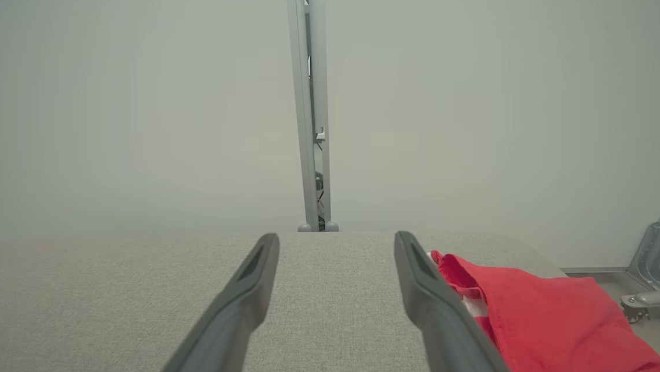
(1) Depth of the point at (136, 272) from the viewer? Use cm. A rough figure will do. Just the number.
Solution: 39
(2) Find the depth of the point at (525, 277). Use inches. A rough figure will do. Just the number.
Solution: 12
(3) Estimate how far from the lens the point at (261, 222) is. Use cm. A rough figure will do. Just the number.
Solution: 81
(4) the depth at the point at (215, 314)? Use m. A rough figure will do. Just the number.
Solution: 0.07
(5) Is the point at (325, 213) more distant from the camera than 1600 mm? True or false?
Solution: false
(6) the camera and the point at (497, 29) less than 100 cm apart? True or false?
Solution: true
